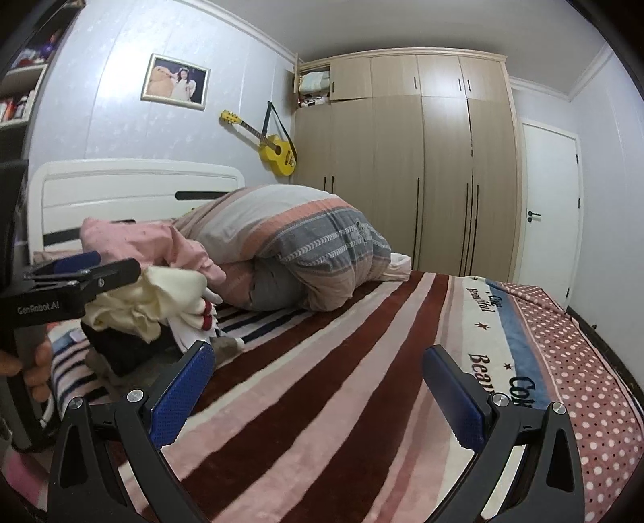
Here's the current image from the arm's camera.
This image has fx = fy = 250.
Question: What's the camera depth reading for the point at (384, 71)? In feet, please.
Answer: approximately 5.5ft

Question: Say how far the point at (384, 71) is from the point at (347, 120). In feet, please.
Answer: approximately 2.2ft

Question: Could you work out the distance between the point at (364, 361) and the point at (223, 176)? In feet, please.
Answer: approximately 5.2ft

